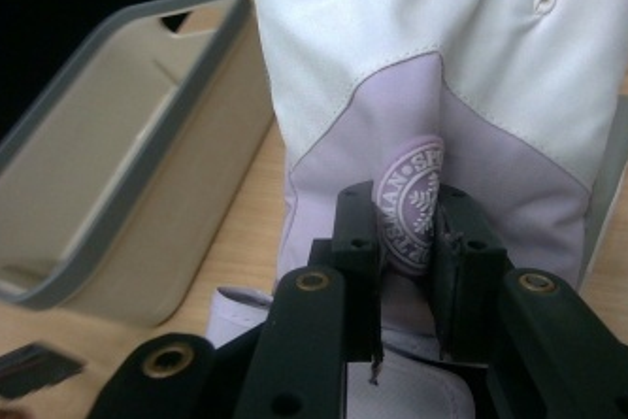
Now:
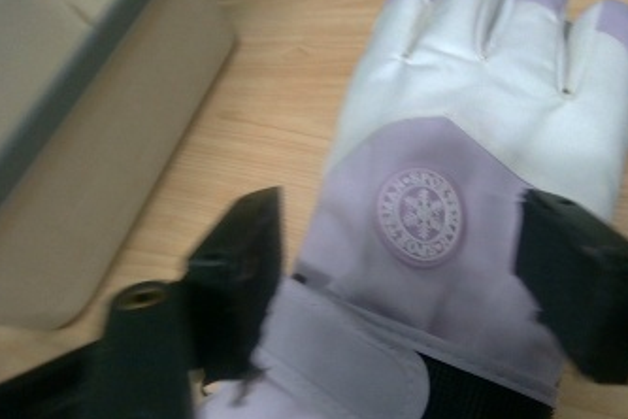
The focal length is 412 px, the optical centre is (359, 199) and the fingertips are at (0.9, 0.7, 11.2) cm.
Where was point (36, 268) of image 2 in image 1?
[143, 274]
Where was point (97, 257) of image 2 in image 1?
[185, 266]
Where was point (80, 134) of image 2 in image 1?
[174, 166]
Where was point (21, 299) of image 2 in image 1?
[132, 298]
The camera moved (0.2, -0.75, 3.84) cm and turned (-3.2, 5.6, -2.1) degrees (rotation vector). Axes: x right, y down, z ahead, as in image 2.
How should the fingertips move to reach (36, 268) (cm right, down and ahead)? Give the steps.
Match in image 1: (143, 274)
Lens distortion: small
With the camera's turn undone = (143, 274) rotated by (3.2, -5.6, 2.1) degrees = (88, 245)
Parallax in x = 88 - 36 = 52 px
Pixels from centre = 88 - 359 = -271 px
Depth = (focal length · move right - pixels from centre · move ahead) / parallax = (412 · 0.2 - (-271) · 3.84) / 52 = (82.4 - (-1040.64)) / 52 = 1123.04 / 52 = 21.6 cm
Right of the camera ≈ -17.2 cm
Down from the camera ≈ 3.7 cm
From the fingertips = (right, down, depth) - fingertips = (-17.2, 3.7, 21.6) - (0.9, 0.7, 11.2) = (-18.1, 3.0, 10.4) cm
Between the fingers? no
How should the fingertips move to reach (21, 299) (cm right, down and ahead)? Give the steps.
Match in image 1: (132, 298)
Lens distortion: small
With the camera's turn undone = (132, 298) rotated by (3.2, -5.6, 2.1) degrees = (76, 270)
Parallax in x = 76 - 21 = 55 px
Pixels from centre = 76 - 359 = -283 px
Depth = (focal length · move right - pixels from centre · move ahead) / parallax = (412 · 0.2 - (-283) · 3.84) / 55 = (82.4 - (-1086.72)) / 55 = 1169.12 / 55 = 21.3 cm
Right of the camera ≈ -17.7 cm
Down from the camera ≈ 5.2 cm
From the fingertips = (right, down, depth) - fingertips = (-17.7, 5.2, 21.3) - (0.9, 0.7, 11.2) = (-18.6, 4.5, 10.1) cm
Between the fingers? no
